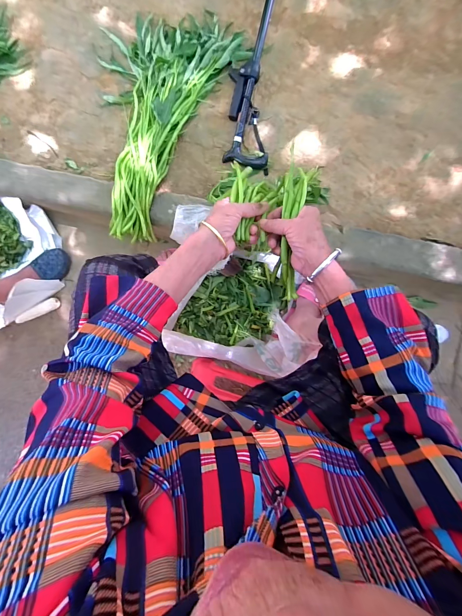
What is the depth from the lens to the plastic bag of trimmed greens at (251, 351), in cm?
71.7
